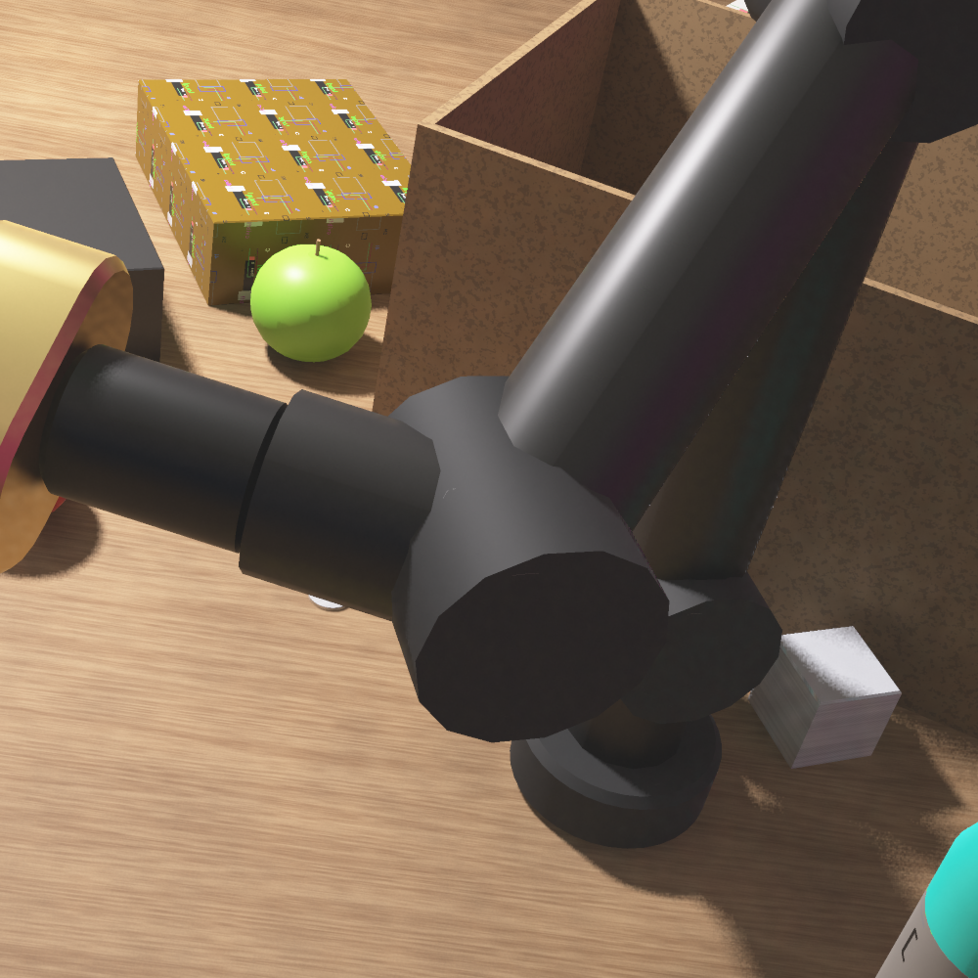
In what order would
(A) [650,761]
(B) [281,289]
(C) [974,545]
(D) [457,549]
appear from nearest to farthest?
(D) [457,549] → (A) [650,761] → (C) [974,545] → (B) [281,289]

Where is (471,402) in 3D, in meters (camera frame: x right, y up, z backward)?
(-0.005, 0.025, -0.426)

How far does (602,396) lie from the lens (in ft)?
1.360

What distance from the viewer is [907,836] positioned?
711mm

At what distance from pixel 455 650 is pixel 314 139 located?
0.719m

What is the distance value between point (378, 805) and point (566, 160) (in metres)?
0.483

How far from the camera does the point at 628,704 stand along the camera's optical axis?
2.021ft

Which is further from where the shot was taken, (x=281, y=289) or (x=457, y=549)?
(x=281, y=289)

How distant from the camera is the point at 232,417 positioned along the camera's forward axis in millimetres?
414

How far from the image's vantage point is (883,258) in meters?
0.969

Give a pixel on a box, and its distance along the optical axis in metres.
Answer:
(270, 176), 0.988 metres

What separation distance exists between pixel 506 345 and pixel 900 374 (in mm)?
197

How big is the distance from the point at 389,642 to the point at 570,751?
127mm

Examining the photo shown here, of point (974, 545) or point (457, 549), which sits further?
point (974, 545)

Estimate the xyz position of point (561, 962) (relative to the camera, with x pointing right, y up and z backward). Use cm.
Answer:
(3.0, -19.7, -62.1)

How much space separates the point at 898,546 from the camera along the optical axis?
2.402 ft

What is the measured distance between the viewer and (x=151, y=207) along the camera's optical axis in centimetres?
105.0

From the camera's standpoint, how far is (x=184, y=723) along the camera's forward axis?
0.687 metres
